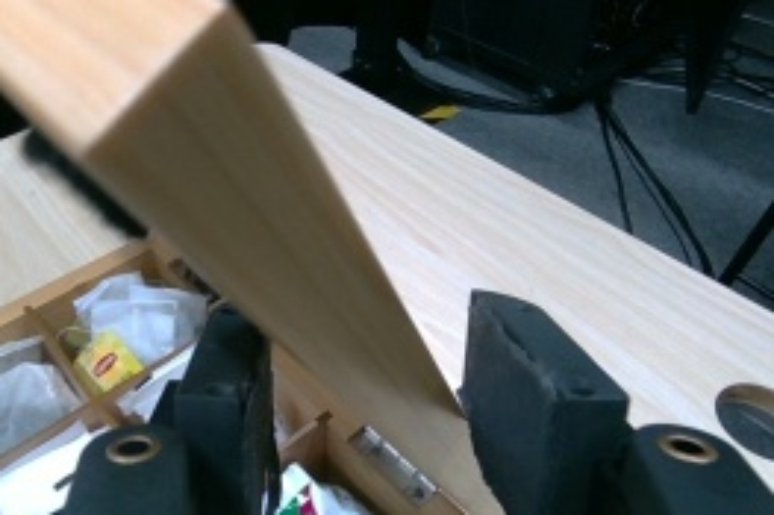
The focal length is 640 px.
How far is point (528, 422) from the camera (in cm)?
7.6
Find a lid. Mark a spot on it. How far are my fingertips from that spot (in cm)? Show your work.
Where the fingertips would meet: at (364, 336), depth ≈ 11.2 cm
Lid: at (104, 42), depth ≈ 4.1 cm
Forward = object depth - fingertip depth = 4.1 - 11.2 = -7.1 cm
Right of the fingertips ≈ -2.2 cm
Down from the fingertips ≈ -2.3 cm
Distance = √(forward² + right² + down²) = √((-7.1)² + (-2.2)² + (-2.3)²) = 7.8 cm
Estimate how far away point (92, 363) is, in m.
0.301
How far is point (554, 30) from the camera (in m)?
1.584
